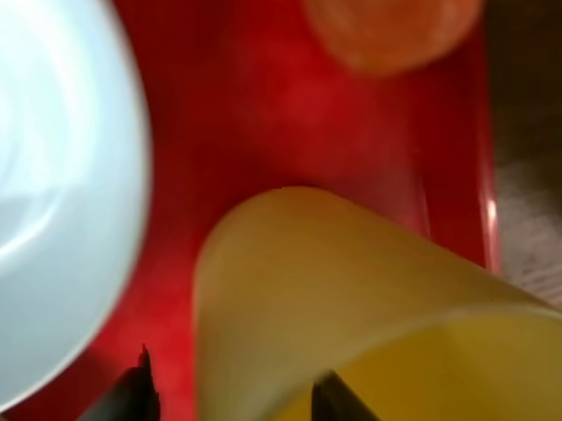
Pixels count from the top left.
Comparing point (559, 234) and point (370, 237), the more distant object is point (559, 234).
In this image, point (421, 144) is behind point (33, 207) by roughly 2.8 cm.
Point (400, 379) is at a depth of 12.3 cm.
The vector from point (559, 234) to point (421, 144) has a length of 7.5 cm.
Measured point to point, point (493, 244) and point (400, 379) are 5.9 cm apart.
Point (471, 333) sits 11.3 cm from the camera.
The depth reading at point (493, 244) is 15.8 cm.
